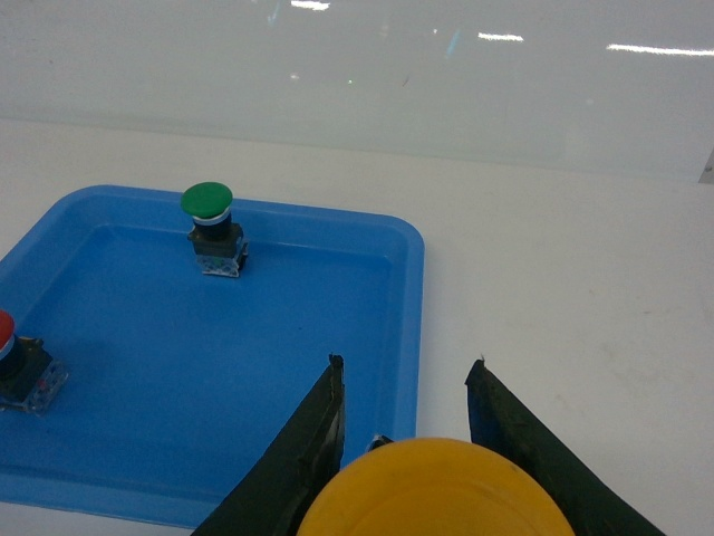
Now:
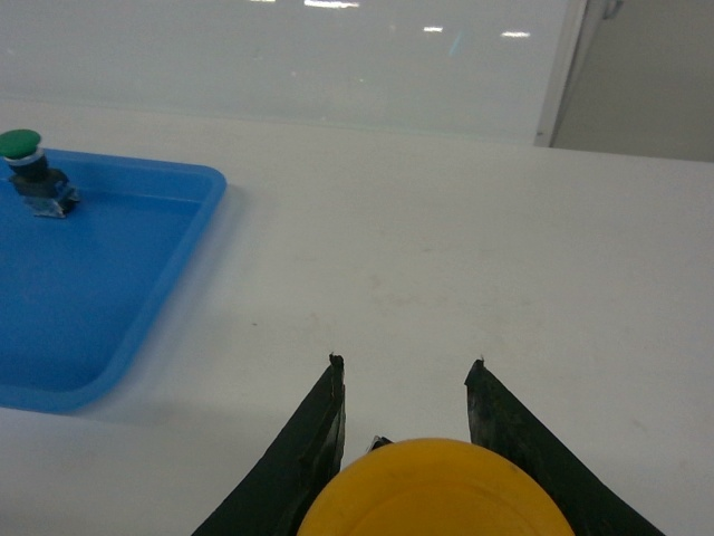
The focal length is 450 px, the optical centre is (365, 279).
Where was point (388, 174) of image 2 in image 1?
[566, 219]
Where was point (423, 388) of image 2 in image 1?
out of view
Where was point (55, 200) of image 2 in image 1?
[234, 259]
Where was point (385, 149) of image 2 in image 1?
[549, 187]
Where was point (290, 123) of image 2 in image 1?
[433, 156]
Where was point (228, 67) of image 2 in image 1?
[369, 96]
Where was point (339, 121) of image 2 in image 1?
[485, 154]
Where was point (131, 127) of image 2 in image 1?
[265, 162]
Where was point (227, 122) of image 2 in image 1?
[366, 155]
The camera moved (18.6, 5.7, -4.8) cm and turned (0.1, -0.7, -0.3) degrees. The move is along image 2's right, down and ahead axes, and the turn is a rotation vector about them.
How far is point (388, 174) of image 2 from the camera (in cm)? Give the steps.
Match in image 1: (566, 219)
Lens distortion: small
Corrected for the turn = (566, 219) rotated by (-0.1, 0.7, 0.3) degrees = (573, 221)
Parallax in x = 573 - 388 = 185 px
Pixels from centre = 573 - 365 = 208 px
Depth = (focal length * move right - pixels from centre * move ahead) / parallax = (450 * 18.6 - 208 * (-4.8)) / 185 = (8370 - (-998.4)) / 185 = 9368.4 / 185 = 50.6 cm
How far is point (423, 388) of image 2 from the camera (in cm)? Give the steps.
Match in image 1: out of view, so can't triangulate
Depth by eye ~ 32.8 cm
